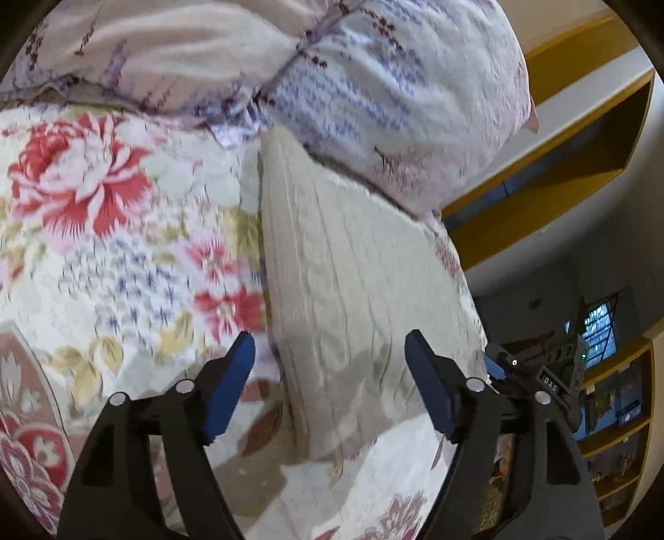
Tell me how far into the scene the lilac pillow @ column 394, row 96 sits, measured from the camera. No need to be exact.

I'd say 24 cm.

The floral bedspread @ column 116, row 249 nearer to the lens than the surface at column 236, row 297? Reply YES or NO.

YES

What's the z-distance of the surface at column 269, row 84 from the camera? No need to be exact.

Roughly 21 cm from the viewpoint.

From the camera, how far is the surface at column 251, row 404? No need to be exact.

I'd say 12 cm.

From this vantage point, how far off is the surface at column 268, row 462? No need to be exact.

10 cm.

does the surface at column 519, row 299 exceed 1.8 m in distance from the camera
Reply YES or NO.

YES

